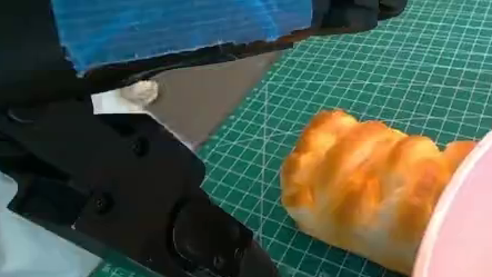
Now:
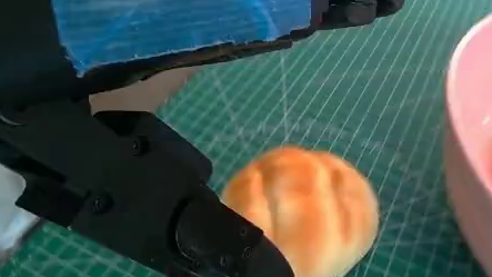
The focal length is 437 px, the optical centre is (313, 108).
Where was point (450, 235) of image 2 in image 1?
out of view
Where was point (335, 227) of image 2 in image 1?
out of view
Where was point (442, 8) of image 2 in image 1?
[478, 51]
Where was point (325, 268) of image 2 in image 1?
out of view
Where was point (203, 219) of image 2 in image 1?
on the gripper
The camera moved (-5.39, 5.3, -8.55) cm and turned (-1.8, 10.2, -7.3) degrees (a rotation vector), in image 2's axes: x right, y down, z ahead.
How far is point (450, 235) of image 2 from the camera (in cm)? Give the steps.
Same point in image 1: out of view, so can't triangulate
Depth by eye ≈ 23.5 cm
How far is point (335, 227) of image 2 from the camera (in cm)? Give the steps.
Same point in image 1: out of view, so can't triangulate
Depth by eye ≈ 18.8 cm
